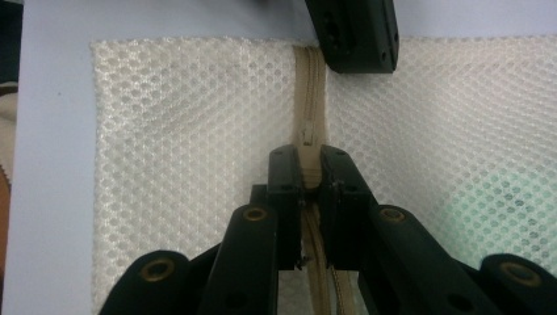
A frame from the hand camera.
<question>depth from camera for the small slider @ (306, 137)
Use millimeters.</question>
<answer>About 102 millimeters</answer>
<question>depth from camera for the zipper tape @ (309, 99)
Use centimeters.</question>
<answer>About 11.3 centimeters</answer>
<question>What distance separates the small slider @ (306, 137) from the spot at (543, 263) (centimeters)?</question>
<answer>About 11.3 centimeters</answer>
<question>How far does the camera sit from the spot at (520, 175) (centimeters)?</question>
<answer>About 12.2 centimeters</answer>
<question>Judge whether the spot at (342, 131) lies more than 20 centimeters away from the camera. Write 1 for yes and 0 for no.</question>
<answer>0</answer>
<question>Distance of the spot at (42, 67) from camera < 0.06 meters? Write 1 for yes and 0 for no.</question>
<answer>0</answer>
